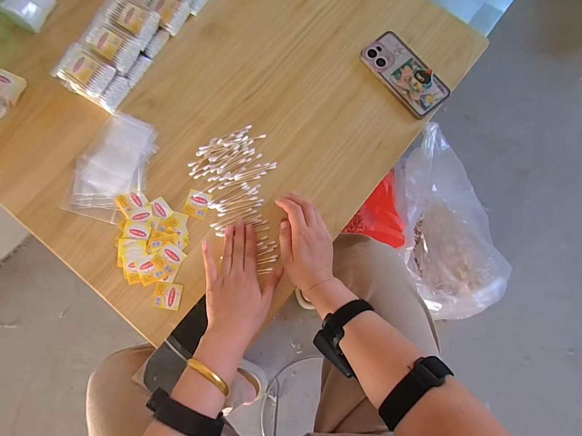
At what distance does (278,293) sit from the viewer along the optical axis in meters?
0.443

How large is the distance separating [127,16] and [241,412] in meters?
0.996

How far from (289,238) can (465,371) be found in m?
0.867

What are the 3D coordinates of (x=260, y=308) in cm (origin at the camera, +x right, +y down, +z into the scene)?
(-4.3, 12.8, 40.1)

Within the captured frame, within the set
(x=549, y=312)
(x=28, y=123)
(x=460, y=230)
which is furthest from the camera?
(x=549, y=312)

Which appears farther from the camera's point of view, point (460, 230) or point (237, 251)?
point (460, 230)

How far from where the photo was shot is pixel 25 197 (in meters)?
0.464

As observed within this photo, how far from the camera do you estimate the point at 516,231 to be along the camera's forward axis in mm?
1043

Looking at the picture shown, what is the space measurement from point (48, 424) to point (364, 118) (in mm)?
1234

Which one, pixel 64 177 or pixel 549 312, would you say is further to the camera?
pixel 549 312

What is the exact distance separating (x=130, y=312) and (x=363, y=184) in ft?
1.408

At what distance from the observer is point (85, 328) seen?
91.9cm

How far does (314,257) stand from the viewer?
413mm

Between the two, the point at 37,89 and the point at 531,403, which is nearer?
the point at 37,89

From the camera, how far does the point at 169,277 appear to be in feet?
1.483

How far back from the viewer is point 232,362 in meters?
0.356

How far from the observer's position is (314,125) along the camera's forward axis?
49.3 cm

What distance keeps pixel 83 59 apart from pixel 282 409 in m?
0.974

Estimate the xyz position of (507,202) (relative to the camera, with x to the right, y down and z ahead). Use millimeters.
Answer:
(803, -57, 1054)

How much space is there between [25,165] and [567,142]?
156.2 cm

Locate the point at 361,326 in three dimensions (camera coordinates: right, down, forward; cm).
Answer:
(8.4, 13.0, 33.9)

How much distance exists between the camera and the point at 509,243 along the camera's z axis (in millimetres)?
1057

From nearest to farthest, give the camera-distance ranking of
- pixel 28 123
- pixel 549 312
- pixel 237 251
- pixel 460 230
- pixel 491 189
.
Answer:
pixel 237 251
pixel 28 123
pixel 460 230
pixel 549 312
pixel 491 189
